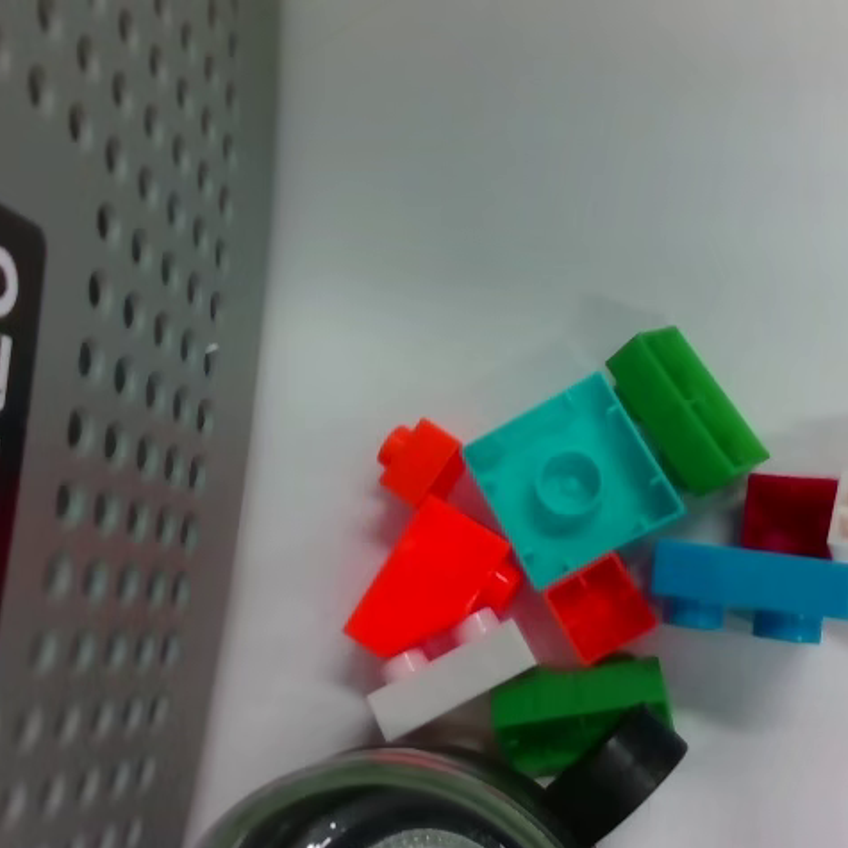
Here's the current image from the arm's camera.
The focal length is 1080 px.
Determine the physical width of the block at [598, 518]. Use a full sentence.
The block at [598, 518] is approximately 3.1 cm in width.
What's the distance to the block at [598, 518] from the camera position? Use a full sentence.
Measured from the camera, the block at [598, 518] is 20.5 cm away.
